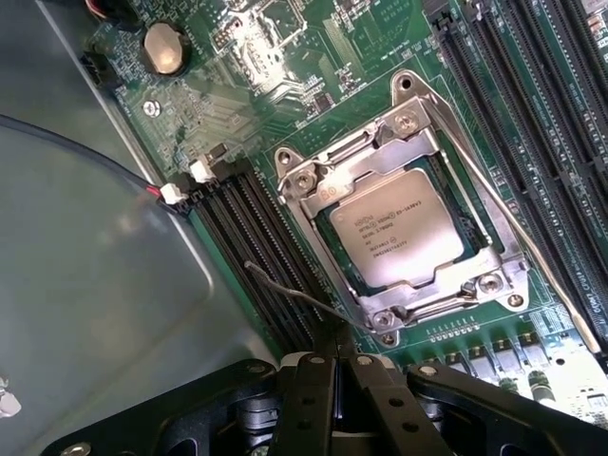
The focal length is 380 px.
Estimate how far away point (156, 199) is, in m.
0.181
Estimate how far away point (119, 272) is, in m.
0.151
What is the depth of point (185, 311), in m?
0.170
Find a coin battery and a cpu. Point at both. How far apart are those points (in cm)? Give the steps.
Coin battery: pixel (163, 48), depth ≈ 16.0 cm
Cpu: pixel (403, 231), depth ≈ 14.7 cm
Offset across the image ≈ 12.7 cm
Depth offset = 16.0 - 14.7 = 1.3 cm
Distance = sqrt(offset across the image^2 + depth offset^2) = sqrt(12.7^2 + 1.3^2) = 12.8 cm
